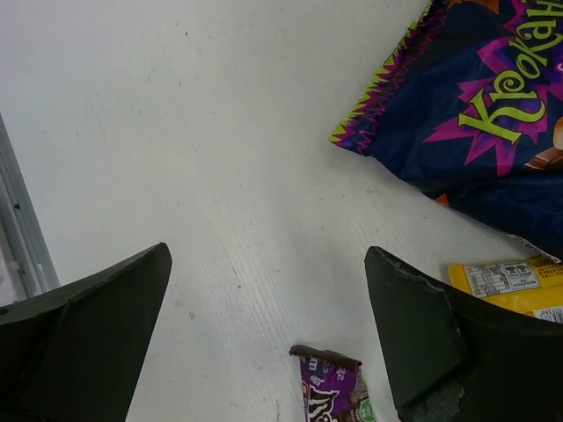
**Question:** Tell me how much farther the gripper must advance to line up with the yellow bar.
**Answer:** roughly 31mm

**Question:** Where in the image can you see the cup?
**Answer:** not in view

